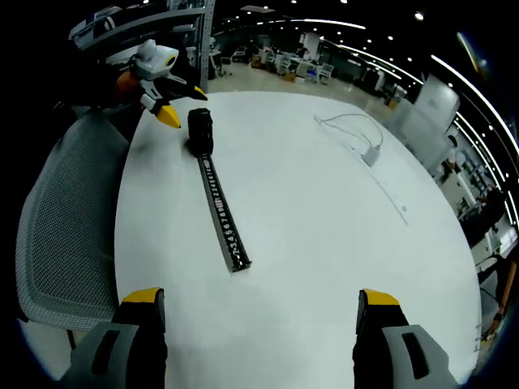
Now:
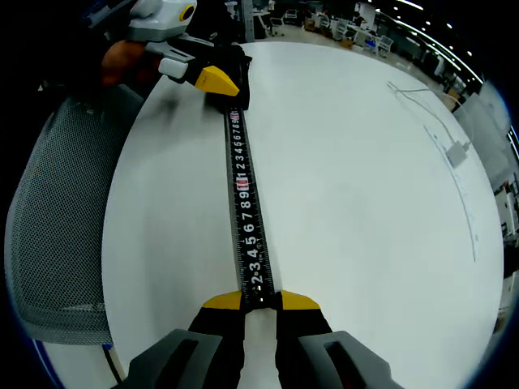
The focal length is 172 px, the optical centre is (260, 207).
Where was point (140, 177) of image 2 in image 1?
[144, 197]
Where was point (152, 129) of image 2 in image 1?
[145, 165]
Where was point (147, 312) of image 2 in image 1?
[161, 284]
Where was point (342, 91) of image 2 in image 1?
[275, 131]
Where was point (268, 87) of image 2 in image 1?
[224, 135]
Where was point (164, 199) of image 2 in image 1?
[167, 209]
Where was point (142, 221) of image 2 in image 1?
[152, 224]
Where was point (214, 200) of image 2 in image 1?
[201, 207]
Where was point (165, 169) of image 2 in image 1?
[164, 192]
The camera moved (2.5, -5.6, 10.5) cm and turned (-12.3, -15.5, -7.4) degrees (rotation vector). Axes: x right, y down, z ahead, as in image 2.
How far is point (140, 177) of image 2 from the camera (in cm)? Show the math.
In image 1: (144, 197)
Lens distortion: too large to triangulate
Depth by eye ≈ 16.5 cm
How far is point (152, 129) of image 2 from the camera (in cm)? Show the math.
In image 1: (145, 165)
Lens distortion: too large to triangulate
Depth by eye ≈ 19.5 cm
